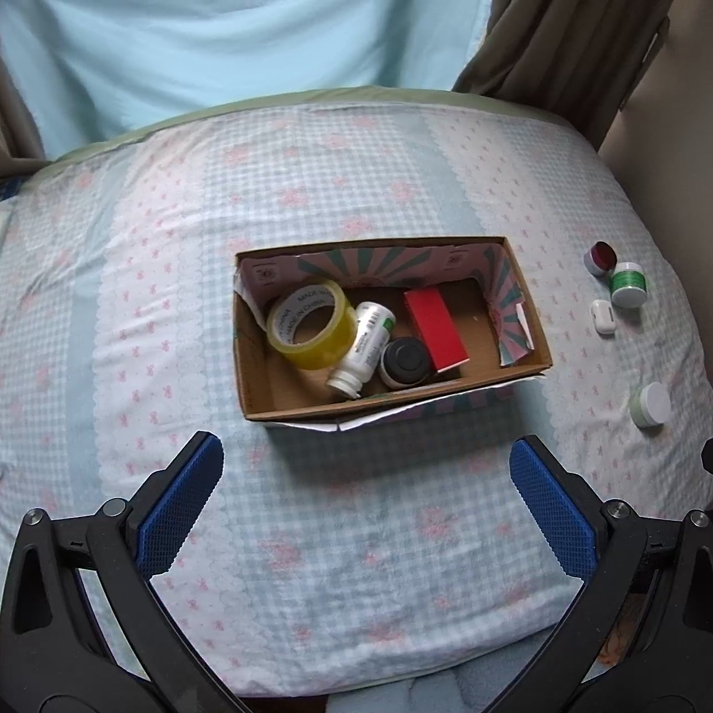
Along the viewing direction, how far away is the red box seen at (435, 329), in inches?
15.3 in
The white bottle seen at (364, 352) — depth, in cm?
36.5 cm
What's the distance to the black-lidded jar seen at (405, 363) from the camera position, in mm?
366 mm
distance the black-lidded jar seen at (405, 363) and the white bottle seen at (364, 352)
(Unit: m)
0.045 m
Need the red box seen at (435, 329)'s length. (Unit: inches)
4.1 in
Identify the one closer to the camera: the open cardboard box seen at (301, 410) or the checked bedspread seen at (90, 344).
the open cardboard box
